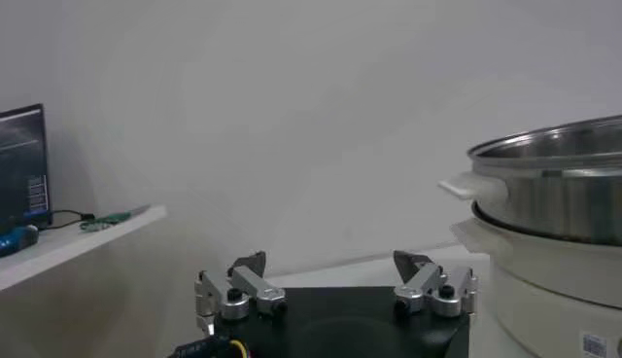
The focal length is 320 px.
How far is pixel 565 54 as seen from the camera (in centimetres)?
60.0

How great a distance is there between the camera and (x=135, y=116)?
0.698 meters

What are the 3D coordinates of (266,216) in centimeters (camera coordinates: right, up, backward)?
(-10.4, -7.5, -70.0)

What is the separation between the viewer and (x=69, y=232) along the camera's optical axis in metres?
0.507

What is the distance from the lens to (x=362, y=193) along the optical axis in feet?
2.210

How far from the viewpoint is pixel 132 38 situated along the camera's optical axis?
67.7cm

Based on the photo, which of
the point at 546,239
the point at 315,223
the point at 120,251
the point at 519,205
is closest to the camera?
the point at 546,239

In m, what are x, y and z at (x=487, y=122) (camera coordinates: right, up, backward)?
(0.344, 0.119, -0.630)

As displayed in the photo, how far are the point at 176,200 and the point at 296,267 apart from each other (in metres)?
0.308

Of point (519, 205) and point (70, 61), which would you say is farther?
point (70, 61)

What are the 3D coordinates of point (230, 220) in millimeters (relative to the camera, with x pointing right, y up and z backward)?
(-185, -85, -709)

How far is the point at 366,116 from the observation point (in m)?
0.651

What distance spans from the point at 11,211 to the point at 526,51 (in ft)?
3.618

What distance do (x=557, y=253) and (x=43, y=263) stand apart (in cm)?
53.6

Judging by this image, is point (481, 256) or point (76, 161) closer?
point (481, 256)

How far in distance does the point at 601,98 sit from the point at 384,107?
0.410 metres

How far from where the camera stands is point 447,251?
64.3 cm

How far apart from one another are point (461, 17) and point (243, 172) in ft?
1.745

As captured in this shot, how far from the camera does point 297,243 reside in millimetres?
702

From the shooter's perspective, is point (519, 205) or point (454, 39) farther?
point (454, 39)

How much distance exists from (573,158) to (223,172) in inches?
23.66

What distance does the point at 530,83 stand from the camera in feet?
2.009

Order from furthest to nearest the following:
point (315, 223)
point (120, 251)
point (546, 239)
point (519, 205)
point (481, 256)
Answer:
point (120, 251)
point (315, 223)
point (481, 256)
point (519, 205)
point (546, 239)
